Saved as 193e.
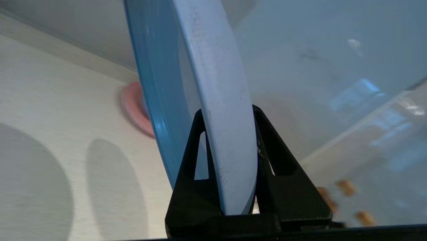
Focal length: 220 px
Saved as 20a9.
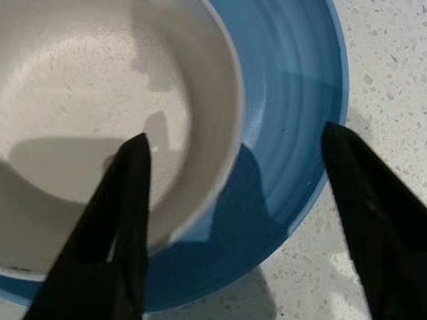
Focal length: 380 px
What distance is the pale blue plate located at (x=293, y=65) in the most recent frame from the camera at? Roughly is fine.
0.19 metres.
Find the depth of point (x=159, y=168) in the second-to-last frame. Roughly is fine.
0.50 metres.
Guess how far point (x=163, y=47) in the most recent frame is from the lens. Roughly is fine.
0.18 metres.
